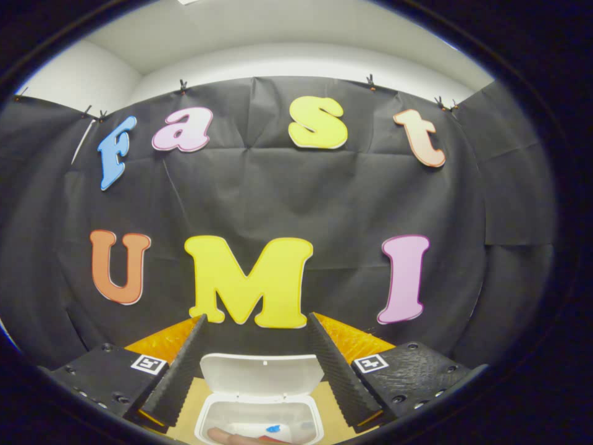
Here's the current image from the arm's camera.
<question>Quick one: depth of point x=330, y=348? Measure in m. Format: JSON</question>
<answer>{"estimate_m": 0.091}</answer>
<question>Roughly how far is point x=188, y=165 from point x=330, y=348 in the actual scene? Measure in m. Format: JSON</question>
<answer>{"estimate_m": 0.627}</answer>
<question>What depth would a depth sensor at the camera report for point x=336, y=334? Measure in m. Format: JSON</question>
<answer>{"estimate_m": 0.109}</answer>
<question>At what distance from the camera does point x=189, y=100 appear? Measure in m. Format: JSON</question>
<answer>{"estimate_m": 0.563}</answer>
